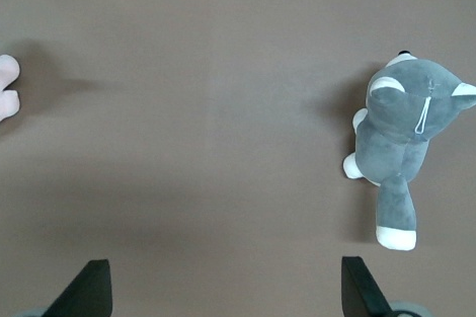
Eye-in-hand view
Which way to the toy at [415, 97] from the tool tip, left or right?
right

The toy at [415, 97] - up or down from the gripper axis in the wrist image?
up

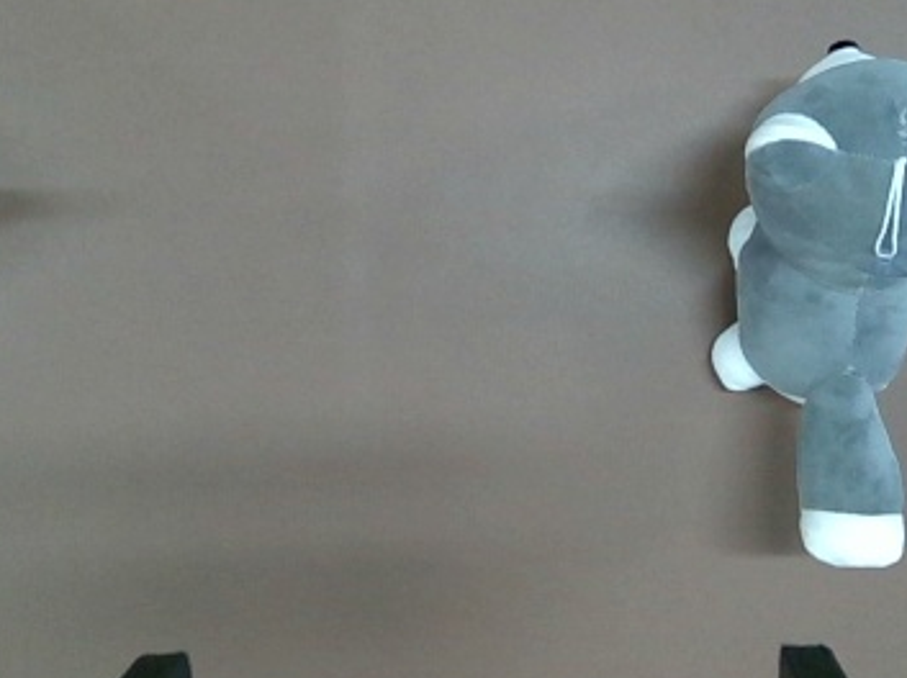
Which way to the toy at [874, 157] from the tool tip, left or right?
right

The toy at [874, 157] - up or down from the gripper axis in the wrist image?
up

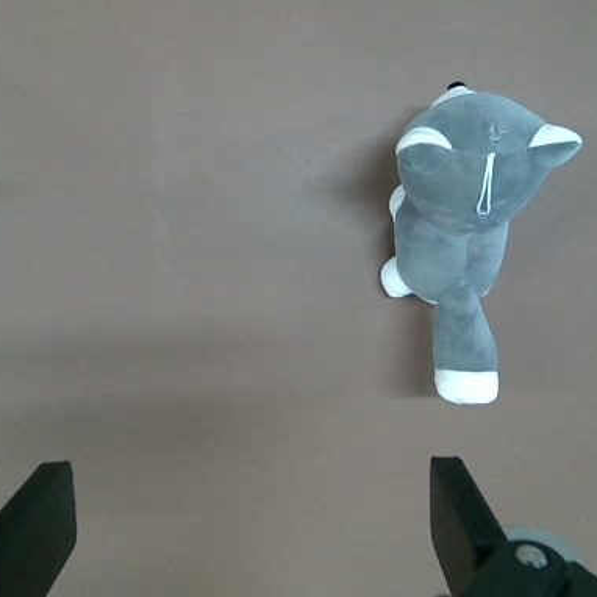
Which way to the toy at [474, 157] from the tool tip, left or right?
right

The toy at [474, 157] - up or down from the gripper axis in the wrist image?
up

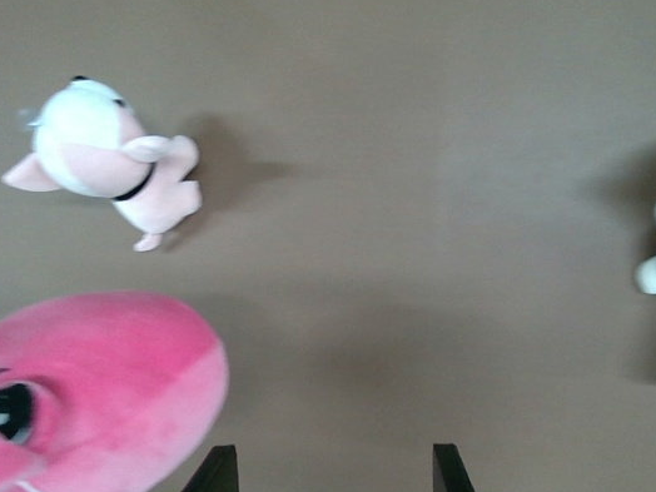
Which way to the toy at [92, 147] from the tool tip, left or right?
left

The toy at [92, 147] - up or down from the gripper axis in the wrist image?
up

